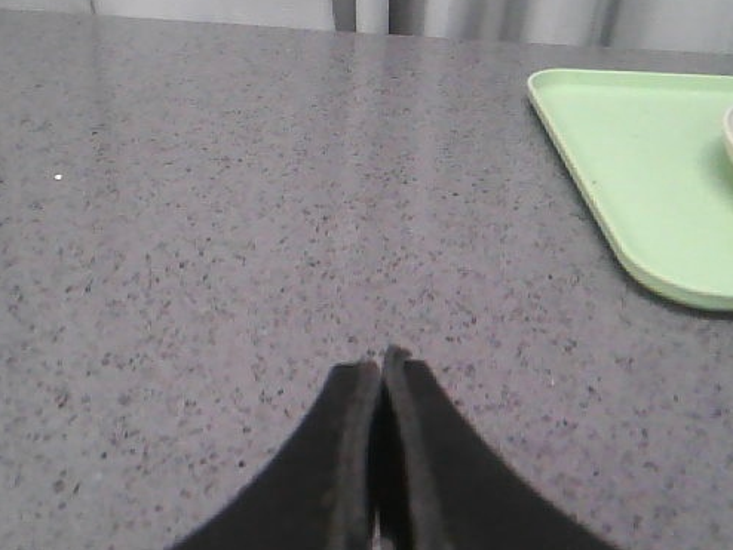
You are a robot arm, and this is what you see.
1. Any idea how far pixel <110, 169> is from pixel <350, 177>? Answer in meters.
0.122 m
2. please estimate depth for pixel <350, 177>
Answer in meters.
0.379 m
3. Please report the distance between the lens and pixel <37, 405>. Answer in meters.
0.238 m
4. From the viewpoint of this shot, is pixel <434, 211> under 0.62 m away? (Y/N)
Y
5. Camera distance of pixel <526, 317>? Answer in meters.
0.289 m
